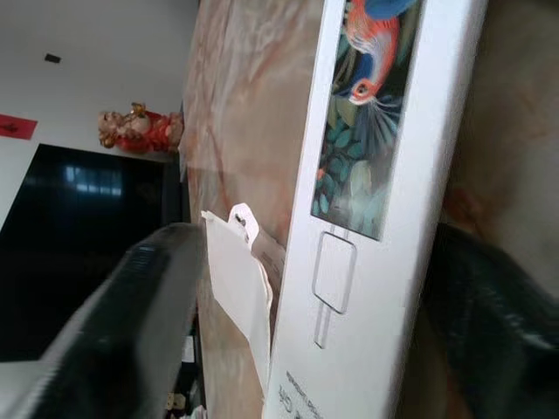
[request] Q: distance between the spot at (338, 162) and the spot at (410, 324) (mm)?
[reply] 53 millimeters.
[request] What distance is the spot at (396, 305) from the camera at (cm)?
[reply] 7.8 centimeters.
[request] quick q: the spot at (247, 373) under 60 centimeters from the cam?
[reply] Yep.
